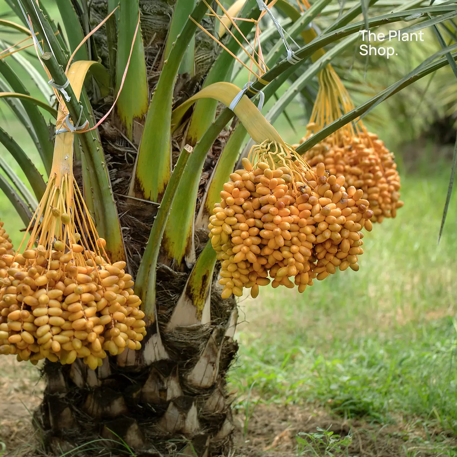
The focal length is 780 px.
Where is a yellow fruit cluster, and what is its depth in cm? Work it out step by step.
Location: (285, 225)
Edges: (211, 241), (370, 210)
Size in pixels = sqrt((370 - 211)**2 + (241 - 210)**2) = 162 px
True size ~ 40.0 cm
Distance = focal length * true size / size in pixels = 780 * 40.0 / 162 = 192.6 cm
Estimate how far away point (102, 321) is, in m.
1.918
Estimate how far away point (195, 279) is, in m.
2.471
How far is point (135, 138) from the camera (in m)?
2.514
